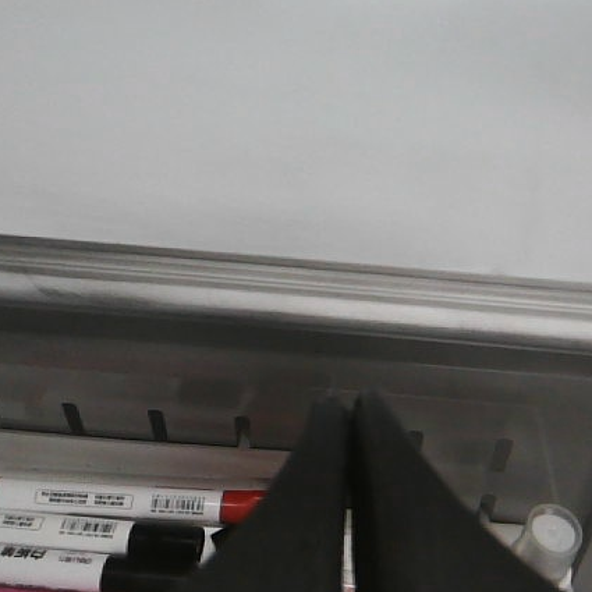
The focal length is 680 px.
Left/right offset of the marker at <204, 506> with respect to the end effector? left: 2.6 inches
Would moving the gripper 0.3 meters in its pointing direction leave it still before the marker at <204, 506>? no
